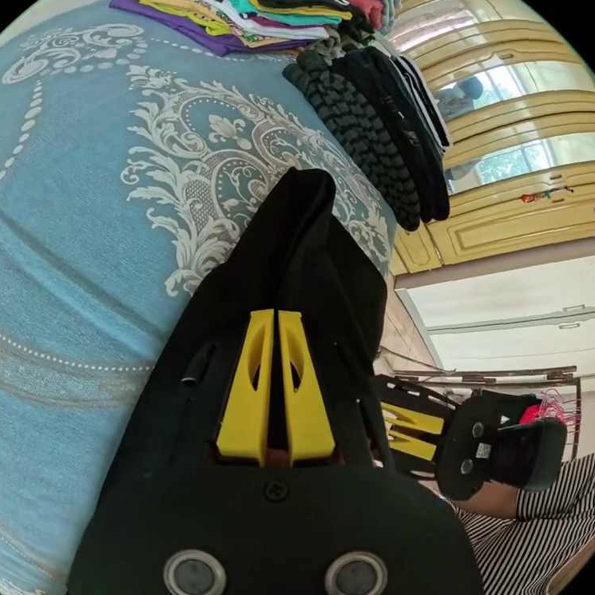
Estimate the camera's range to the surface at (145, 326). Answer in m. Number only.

0.150

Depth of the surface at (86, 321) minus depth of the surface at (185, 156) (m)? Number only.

-0.073

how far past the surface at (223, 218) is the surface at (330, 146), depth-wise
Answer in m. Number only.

0.169

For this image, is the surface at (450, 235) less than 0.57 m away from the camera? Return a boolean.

False

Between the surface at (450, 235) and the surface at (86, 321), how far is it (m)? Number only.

1.718

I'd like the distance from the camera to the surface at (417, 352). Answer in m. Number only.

2.047

